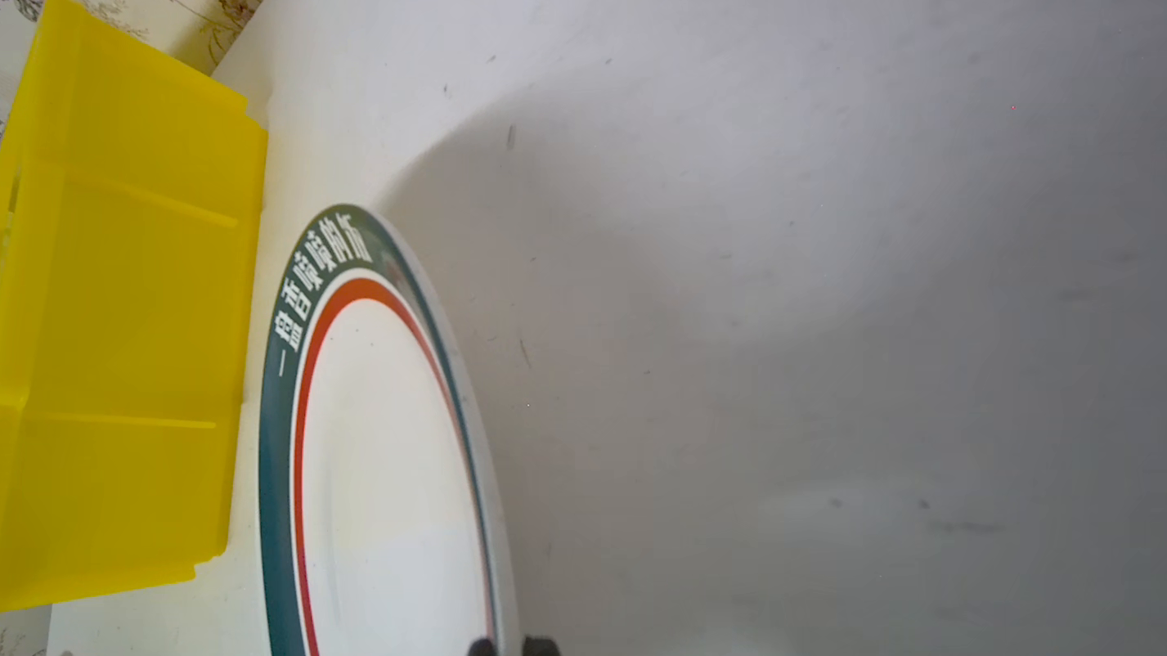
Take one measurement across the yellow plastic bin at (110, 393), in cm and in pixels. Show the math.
Real span ≈ 23.0 cm
Opposite edges: (70, 600), (130, 37)
Span in pixels = sqrt((130 - 70)^2 + (600 - 37)^2) = 566 px
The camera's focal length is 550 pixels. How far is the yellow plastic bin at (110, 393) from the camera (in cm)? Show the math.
Distance = focal length * real span / span in pixels = 550 * 23.0 / 566 = 22.3 cm
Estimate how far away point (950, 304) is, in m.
0.09
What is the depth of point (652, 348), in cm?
12.4
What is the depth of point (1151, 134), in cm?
7.6
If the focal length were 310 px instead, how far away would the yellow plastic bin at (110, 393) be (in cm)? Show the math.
Distance = focal length * real span / span in pixels = 310 * 23.0 / 566 = 12.6 cm
